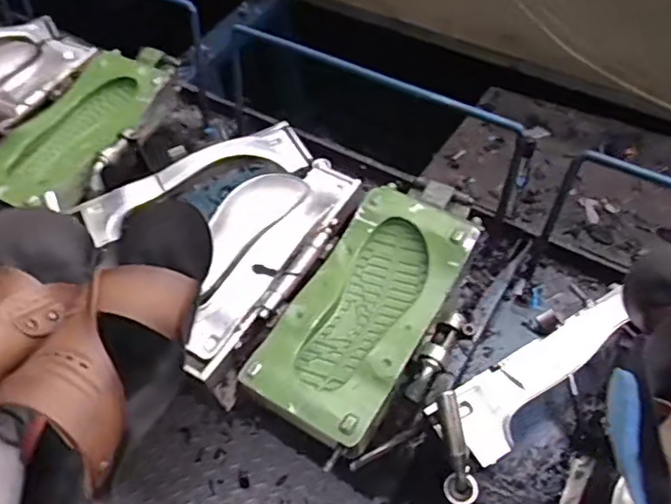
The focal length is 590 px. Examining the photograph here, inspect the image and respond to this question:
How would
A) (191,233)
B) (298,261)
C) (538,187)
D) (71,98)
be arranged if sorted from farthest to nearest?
(538,187)
(71,98)
(298,261)
(191,233)

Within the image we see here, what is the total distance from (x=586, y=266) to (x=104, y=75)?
91.1 cm

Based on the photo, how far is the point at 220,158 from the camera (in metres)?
0.944

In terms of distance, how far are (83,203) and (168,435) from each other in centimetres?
80.6

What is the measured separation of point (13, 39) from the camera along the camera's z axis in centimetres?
116.5

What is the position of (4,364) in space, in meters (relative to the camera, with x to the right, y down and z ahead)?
(-0.222, 0.076, 0.399)

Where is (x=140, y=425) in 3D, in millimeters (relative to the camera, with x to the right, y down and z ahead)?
(-136, 121, 414)

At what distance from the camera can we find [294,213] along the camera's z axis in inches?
34.11

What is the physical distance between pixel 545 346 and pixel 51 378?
575 mm

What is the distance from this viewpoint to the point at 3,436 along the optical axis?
38.4 cm

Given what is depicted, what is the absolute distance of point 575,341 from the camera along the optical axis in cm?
73.2

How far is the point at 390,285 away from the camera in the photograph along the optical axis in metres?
0.828

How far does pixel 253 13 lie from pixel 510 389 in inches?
52.50

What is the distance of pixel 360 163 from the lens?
3.626ft

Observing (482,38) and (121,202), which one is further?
(482,38)

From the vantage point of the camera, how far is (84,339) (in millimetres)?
384

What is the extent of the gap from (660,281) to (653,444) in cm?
21.5

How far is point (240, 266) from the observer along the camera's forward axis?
82.1cm

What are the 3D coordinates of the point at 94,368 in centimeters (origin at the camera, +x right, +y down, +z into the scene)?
(-15.3, 7.4, 37.7)

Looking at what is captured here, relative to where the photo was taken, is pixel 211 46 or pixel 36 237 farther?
pixel 211 46

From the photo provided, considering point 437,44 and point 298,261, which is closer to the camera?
point 298,261

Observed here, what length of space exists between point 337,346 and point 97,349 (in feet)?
1.418

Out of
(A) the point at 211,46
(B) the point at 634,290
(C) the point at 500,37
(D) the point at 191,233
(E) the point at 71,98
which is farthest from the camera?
(A) the point at 211,46
